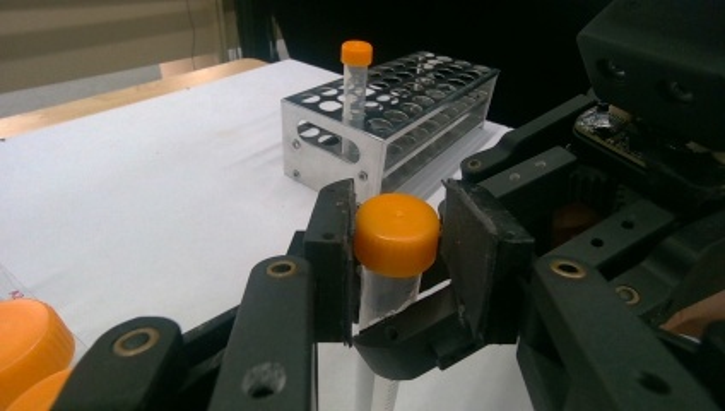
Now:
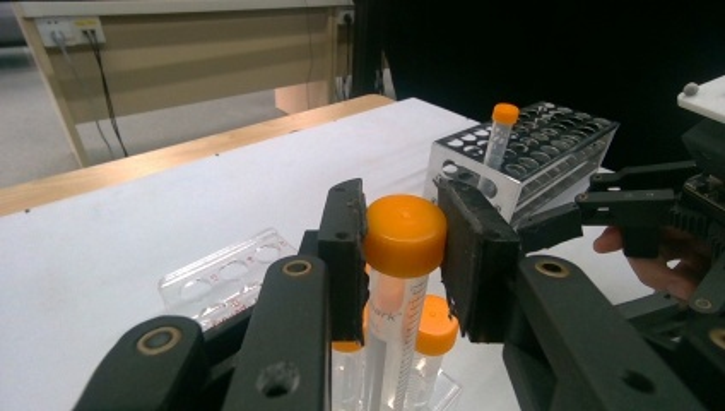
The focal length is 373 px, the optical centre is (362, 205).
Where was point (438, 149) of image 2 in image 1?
[289, 109]
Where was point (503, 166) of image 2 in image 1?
[365, 122]
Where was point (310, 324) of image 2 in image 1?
on the gripper
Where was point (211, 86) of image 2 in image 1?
[66, 64]
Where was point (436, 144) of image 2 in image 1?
[286, 102]
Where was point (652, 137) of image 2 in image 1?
[538, 93]
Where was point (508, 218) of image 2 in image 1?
[377, 186]
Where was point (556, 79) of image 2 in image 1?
[448, 39]
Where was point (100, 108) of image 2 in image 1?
out of view
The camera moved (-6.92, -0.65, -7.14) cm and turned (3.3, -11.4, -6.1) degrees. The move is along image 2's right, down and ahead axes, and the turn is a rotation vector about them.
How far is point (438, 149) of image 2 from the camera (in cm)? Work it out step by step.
Match in image 1: (289, 109)
Lens distortion: small
With the camera's turn undone = (289, 109) rotated by (-3.3, 11.4, 6.1) degrees = (374, 130)
Disparity in x = 374 − 438 = -64 px
Pixels from centre = 374 − 362 = 12 px
Depth = (focal length × move right − pixels from centre × move ahead) / disparity = (373 × (-6.92) − 12 × (-7.14)) / (-64) = (-2581.16 − (-85.68)) / (-64) = -2495.48 / (-64) = 39.0 cm
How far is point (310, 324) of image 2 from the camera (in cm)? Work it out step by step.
Match in image 1: it moves with the camera, so can't triangulate
Depth by eye ≈ 5.7 cm
